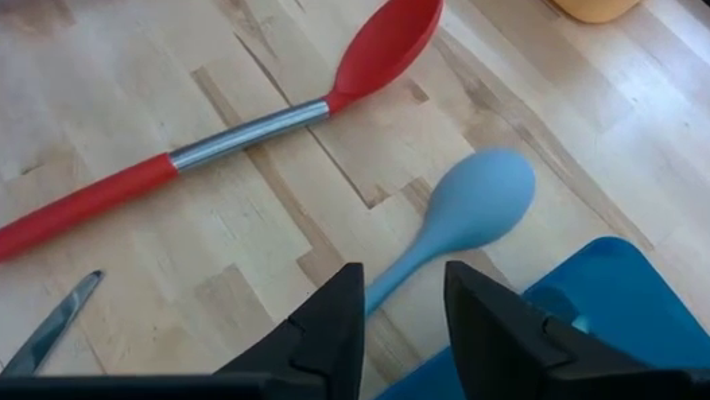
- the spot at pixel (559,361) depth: 6.0 centimetres
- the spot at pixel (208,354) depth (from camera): 24.8 centimetres
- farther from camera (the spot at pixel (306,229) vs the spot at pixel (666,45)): the spot at pixel (666,45)
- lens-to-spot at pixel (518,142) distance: 31.2 centimetres
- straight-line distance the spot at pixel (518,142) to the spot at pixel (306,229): 16.3 centimetres
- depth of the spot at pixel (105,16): 32.7 centimetres
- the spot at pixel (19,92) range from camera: 30.0 centimetres
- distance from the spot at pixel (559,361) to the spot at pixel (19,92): 36.0 centimetres
